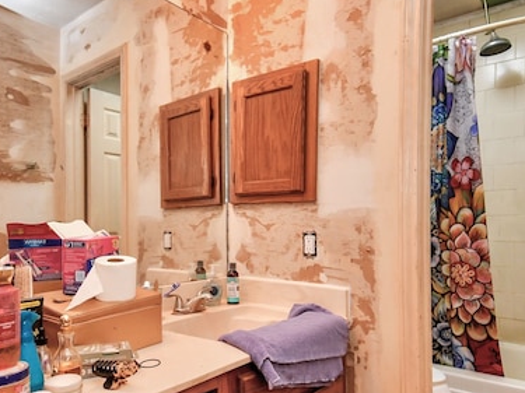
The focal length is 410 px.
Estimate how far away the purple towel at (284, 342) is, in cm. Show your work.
Edge pixels: (218, 339), (349, 339)
Physical size ≈ 38.3 cm
Size in pixels = 349 - 218 = 131 px
Depth = focal length × physical size / size in pixels = 410 × 38.3 / 131 = 119.9 cm
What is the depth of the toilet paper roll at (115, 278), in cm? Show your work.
Edge pixels: (114, 255), (114, 302)
Physical size ≈ 12.3 cm
Size in pixels = 302 - 255 = 47 px
Depth = focal length × physical size / size in pixels = 410 × 12.3 / 47 = 107.3 cm
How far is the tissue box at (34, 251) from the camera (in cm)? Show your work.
Edge pixels: (35, 223), (34, 280)
Physical size ≈ 16.4 cm
Size in pixels = √((35 - 34)² + (280 - 223)²) = 57 px
Depth = focal length × physical size / size in pixels = 410 × 16.4 / 57 = 118.0 cm
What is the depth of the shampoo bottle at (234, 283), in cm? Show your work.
Edge pixels: (233, 262), (233, 304)
Physical size ≈ 17.7 cm
Size in pixels = 304 - 262 = 42 px
Depth = focal length × physical size / size in pixels = 410 × 17.7 / 42 = 172.8 cm
